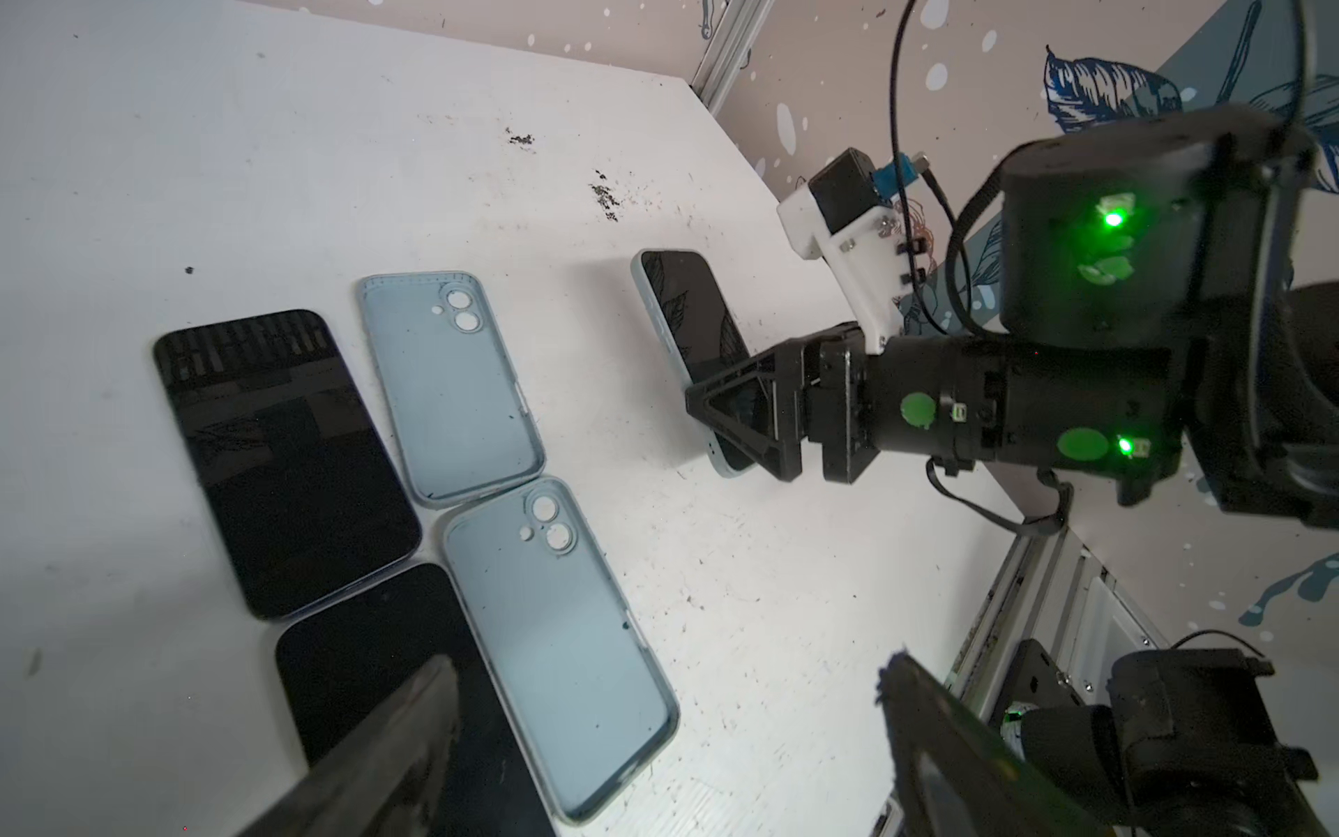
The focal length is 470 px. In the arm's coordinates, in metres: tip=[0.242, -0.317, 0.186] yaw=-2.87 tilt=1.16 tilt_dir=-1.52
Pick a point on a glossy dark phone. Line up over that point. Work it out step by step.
Glossy dark phone: pixel (314, 513)
Going straight down, the gripper lands at: (497, 739)
Error right in the picture ~ -0.102 m
Error up in the picture ~ 0.084 m
Picture right, in the arm's axes = (cos(yaw), sin(yaw)) = (cos(-2.87), sin(-2.87)) = (-0.963, -0.268)
Picture up, in the arm's axes = (-sin(yaw), cos(yaw)) = (0.268, -0.963)
Move = error right * picture right + error up * picture up = -0.102 * (-0.963, -0.268) + 0.084 * (0.268, -0.963) = (0.121, -0.054) m
Goal = tip + move = (0.242, -0.317) + (0.121, -0.054) = (0.363, -0.371) m
Distance to move = sqrt(0.121**2 + (-0.054)**2) = 0.133 m
Lined up before moving (within 0.02 m)? 0.133 >= 0.02, so no
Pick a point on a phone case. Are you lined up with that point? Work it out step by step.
Phone case: pixel (467, 431)
Going straight down, the gripper lands at: (497, 739)
Error right in the picture ~ -0.046 m
Error up in the picture ~ 0.145 m
Picture right, in the arm's axes = (cos(yaw), sin(yaw)) = (cos(-2.87), sin(-2.87)) = (-0.963, -0.268)
Picture up, in the arm's axes = (-sin(yaw), cos(yaw)) = (0.268, -0.963)
Move = error right * picture right + error up * picture up = -0.046 * (-0.963, -0.268) + 0.145 * (0.268, -0.963) = (0.083, -0.127) m
Goal = tip + move = (0.242, -0.317) + (0.083, -0.127) = (0.325, -0.444) m
Distance to move = sqrt(0.083**2 + (-0.127)**2) = 0.152 m
Lined up (within 0.02 m)? 0.152 >= 0.02, so no
